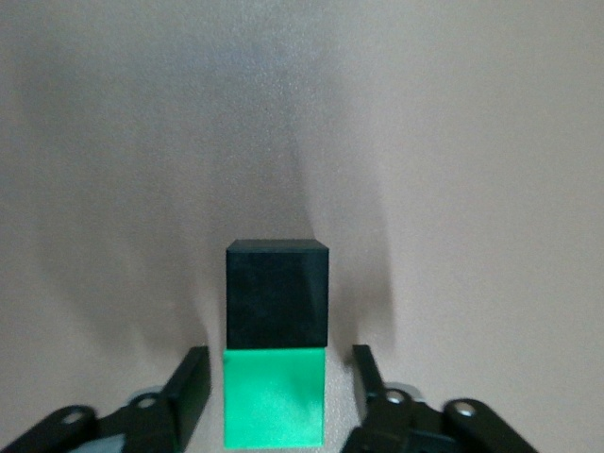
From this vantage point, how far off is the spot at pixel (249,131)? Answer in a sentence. That's 0.154 m.
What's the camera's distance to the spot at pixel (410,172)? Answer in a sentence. The spot at pixel (410,172) sits about 0.160 m away.
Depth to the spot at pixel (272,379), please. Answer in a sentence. It's roughly 0.122 m from the lens.
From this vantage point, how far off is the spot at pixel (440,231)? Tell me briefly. 0.162 m from the camera.
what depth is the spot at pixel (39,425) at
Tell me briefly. Estimated at 0.101 m.
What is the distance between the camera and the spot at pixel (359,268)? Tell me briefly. 0.160 m, roughly.
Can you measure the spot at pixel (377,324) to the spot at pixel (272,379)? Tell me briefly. Estimated: 0.060 m.
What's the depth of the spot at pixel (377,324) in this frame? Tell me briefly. Approximately 0.162 m.
